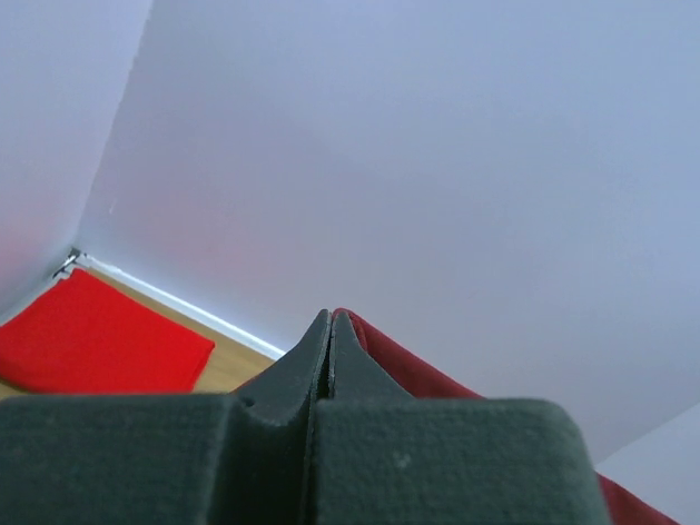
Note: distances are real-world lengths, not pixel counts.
(1) For the log: distance between the spot at pixel (518, 176) and the spot at pixel (348, 340)? Tell me briefly.
Solution: About 62.8 cm, straight-line.
(2) does the spot at pixel (41, 78) sit closer to the lens than the spot at pixel (518, 176) does
(yes/no)
Solution: Yes
(3) What's the depth to the spot at pixel (264, 457)? Tell me briefly.
Solution: Roughly 4.7 cm from the viewpoint.
(4) Compute the depth of the spot at pixel (594, 294) in camera coordinates. Tell me briefly.
Solution: Around 76.2 cm.
(5) Estimate depth: the spot at pixel (49, 43). Tell me briefly.
Solution: Roughly 43.6 cm from the viewpoint.
(6) How far is the spot at pixel (348, 340) from where the picture was taken? Answer in a sentence.
Solution: It's roughly 11.4 cm from the lens.
